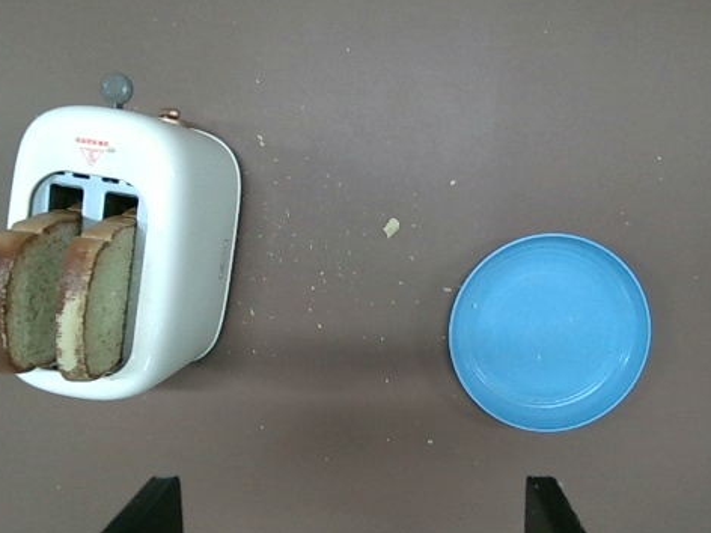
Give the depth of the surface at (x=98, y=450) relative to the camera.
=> Roughly 63.3 centimetres.
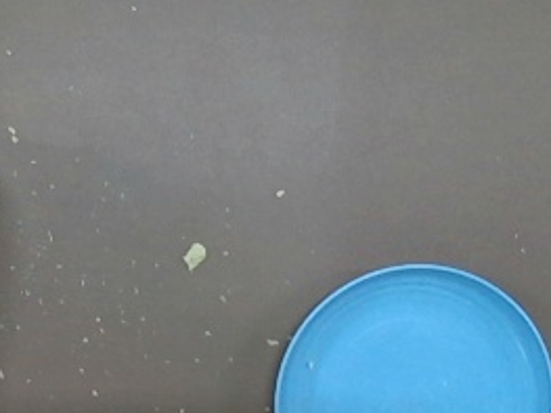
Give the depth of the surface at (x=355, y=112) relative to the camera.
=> Roughly 59.5 centimetres.
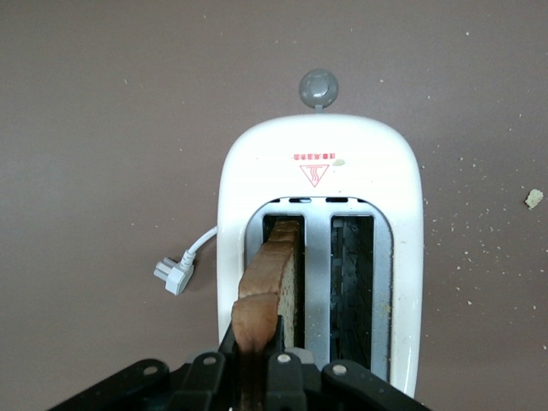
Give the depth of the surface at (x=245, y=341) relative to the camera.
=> Roughly 13.2 centimetres.
